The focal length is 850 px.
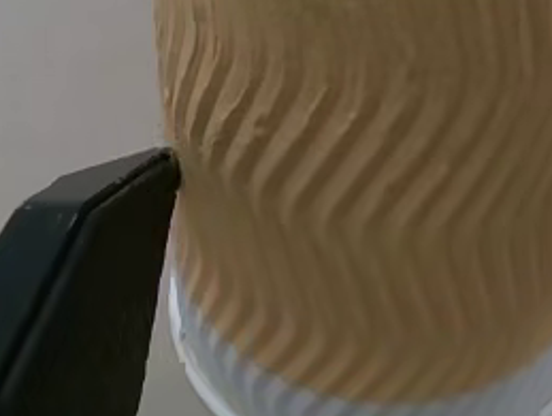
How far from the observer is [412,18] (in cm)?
8.6

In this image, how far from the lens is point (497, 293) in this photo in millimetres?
110

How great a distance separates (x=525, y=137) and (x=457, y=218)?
0.042 ft

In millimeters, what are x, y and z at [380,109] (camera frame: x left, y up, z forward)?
(-12, 11, 92)

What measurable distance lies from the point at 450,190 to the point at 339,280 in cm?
1.9

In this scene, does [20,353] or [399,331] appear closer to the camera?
[20,353]

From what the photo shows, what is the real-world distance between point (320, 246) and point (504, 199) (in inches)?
0.91

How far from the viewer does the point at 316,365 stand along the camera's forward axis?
0.384 feet

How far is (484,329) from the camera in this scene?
4.44 inches

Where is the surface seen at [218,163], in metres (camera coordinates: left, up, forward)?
(0.007, 0.006, 0.105)

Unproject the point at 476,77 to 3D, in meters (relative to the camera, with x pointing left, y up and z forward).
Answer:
(-0.022, 0.014, 0.090)

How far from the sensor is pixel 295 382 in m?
0.12

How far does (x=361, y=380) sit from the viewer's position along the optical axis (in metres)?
0.12

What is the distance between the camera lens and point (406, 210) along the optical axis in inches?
3.89

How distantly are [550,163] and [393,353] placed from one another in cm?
3.3

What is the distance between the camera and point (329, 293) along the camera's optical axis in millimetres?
108

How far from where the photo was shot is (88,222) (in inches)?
3.12

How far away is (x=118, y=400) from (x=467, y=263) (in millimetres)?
45

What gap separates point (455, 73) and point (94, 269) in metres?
0.04

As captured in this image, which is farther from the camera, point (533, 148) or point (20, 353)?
point (533, 148)
